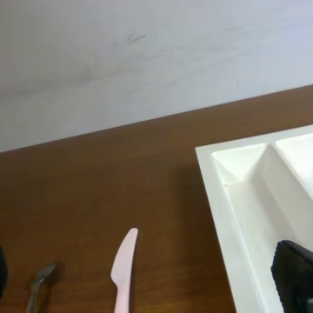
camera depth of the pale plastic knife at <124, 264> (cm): 29.8
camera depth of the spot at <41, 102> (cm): 58.3
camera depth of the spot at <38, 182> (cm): 48.6
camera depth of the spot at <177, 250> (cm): 30.4
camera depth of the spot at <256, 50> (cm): 54.6
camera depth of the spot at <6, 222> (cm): 41.0
